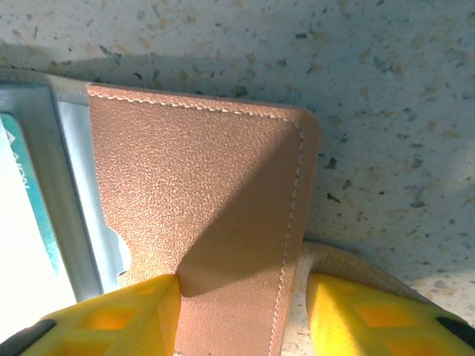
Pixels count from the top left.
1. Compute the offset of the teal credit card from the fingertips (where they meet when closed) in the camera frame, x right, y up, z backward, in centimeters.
(-6.3, 4.9, 1.5)
